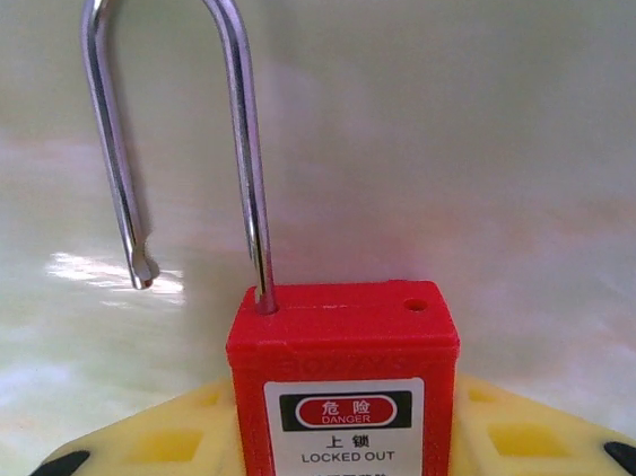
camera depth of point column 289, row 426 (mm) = 77
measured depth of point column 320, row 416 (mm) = 76
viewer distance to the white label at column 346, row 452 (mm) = 79
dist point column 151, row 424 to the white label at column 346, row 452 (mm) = 34
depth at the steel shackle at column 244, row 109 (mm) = 76
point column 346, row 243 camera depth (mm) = 87
